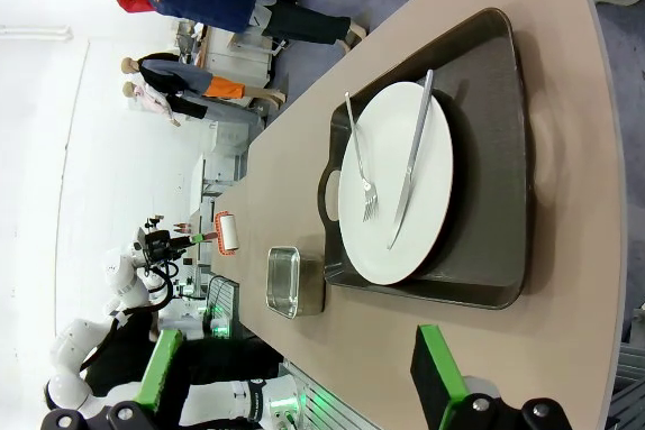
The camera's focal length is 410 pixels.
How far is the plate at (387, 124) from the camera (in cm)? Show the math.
Real size: about 25.4 cm
Opposite edges: (380, 283), (410, 83)
Size in the image = sqrt((410 - 380)^2 + (283 - 83)^2) = 202 px
Depth = focal length * real size / size in the image = 410 * 25.4 / 202 = 51.6 cm
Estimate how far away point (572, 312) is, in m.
0.28
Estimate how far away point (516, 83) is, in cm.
31.9
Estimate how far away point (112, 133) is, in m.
5.09
